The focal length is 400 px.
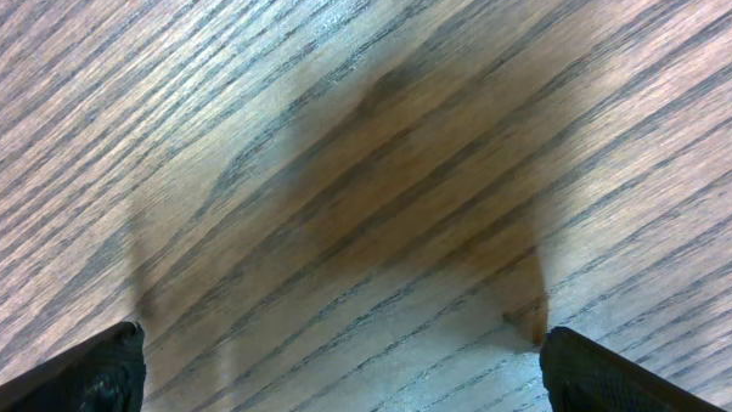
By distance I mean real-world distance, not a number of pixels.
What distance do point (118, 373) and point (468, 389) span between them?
84 millimetres

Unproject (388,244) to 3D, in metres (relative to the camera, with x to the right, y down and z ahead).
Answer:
(0.005, 0.009, 0.095)

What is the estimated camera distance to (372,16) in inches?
3.24

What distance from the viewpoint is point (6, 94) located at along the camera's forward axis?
0.292 feet

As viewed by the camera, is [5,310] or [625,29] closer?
[625,29]

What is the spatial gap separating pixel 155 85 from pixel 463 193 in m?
0.07

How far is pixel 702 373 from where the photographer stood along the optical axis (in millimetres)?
101

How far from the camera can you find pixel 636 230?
92mm

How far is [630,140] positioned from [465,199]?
38 millimetres

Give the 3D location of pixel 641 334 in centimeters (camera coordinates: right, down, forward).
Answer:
(6.8, 3.2, 9.9)

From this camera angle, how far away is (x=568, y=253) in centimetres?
9.4

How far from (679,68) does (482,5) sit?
0.04 m

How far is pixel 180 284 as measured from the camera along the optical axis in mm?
100

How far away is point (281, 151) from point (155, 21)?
1.54 inches

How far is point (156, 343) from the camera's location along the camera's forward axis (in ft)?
0.34

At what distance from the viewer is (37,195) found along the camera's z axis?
9.5cm

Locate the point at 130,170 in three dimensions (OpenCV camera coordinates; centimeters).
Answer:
(-5.7, -0.9, 9.3)

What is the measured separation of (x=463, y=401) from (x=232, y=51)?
0.10 metres

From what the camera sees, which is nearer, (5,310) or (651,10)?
(651,10)

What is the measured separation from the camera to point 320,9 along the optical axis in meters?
0.08
